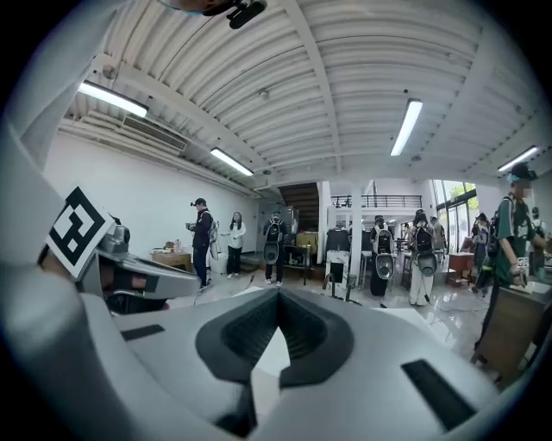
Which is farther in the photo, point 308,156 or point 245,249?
point 245,249

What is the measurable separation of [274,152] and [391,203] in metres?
3.48

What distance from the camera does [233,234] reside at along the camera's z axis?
122.26 inches

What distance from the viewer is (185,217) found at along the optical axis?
112.46 inches

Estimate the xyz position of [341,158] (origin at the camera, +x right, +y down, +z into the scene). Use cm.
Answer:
(151.0, -153.5, 271.9)

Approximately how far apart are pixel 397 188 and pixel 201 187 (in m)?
5.62

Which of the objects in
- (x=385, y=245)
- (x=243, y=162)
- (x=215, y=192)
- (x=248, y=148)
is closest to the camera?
(x=385, y=245)

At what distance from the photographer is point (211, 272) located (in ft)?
10.75

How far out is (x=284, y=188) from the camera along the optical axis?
176.27 inches

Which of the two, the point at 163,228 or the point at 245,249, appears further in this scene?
the point at 245,249

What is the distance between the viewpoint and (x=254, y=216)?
530.2 centimetres

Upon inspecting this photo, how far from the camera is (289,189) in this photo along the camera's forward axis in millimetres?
4446

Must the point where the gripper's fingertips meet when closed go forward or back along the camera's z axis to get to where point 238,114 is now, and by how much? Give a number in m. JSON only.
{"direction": "forward", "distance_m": 1.577}

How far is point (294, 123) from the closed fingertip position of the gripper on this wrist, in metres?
2.50

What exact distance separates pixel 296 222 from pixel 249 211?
2012mm

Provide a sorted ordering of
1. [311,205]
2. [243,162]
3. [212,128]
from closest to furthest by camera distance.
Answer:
[212,128], [243,162], [311,205]

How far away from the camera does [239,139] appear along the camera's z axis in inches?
88.83

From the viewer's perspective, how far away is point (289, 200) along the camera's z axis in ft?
15.50

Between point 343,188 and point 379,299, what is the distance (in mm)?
3315

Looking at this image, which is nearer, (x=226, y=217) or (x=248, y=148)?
(x=248, y=148)

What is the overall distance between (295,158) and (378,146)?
72.93 inches

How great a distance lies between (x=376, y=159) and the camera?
2447 millimetres

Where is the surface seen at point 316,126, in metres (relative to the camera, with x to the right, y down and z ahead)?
(0.648, -1.671, 1.877)

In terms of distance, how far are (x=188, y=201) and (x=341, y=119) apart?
3.73 metres

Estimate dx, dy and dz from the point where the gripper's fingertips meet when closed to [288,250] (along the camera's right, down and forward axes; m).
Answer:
(0.282, 0.668, 3.335)

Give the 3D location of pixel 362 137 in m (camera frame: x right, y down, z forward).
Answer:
(1.576, -1.614, 1.916)

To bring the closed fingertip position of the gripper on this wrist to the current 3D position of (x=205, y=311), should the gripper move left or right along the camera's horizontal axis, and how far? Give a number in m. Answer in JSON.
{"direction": "left", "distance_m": 0.034}
